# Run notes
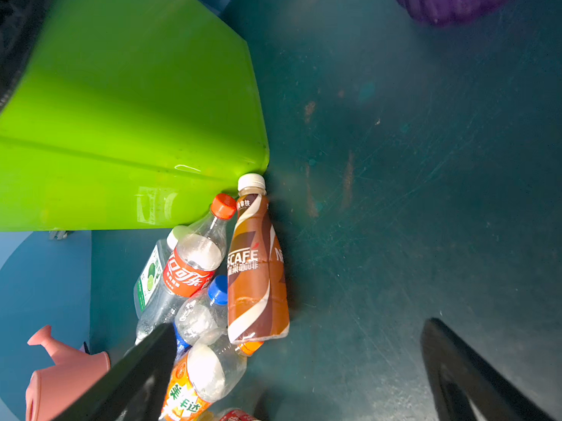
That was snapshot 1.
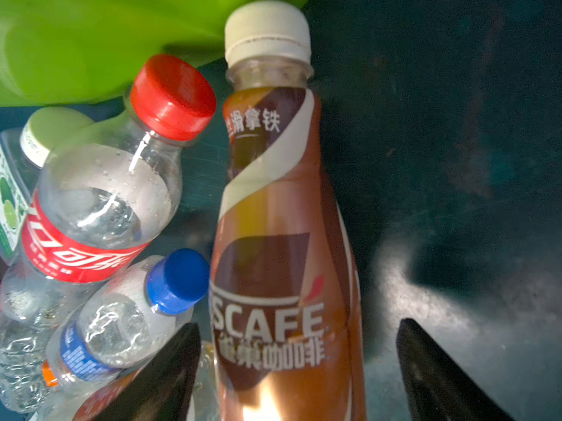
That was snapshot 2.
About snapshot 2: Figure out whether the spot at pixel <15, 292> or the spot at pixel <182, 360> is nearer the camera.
the spot at pixel <182, 360>
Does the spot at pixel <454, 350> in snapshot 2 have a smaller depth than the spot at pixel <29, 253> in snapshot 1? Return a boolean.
true
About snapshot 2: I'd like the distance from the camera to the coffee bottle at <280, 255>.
approximately 8.0 centimeters
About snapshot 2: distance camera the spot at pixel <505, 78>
approximately 7.7 centimeters
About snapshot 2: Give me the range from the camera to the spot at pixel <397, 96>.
approximately 9.3 centimeters
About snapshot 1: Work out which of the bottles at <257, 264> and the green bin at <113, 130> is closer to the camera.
the green bin
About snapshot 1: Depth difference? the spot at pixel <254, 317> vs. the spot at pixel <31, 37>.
approximately 7.7 centimeters
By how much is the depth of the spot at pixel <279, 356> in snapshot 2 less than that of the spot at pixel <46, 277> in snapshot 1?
67.1 centimeters
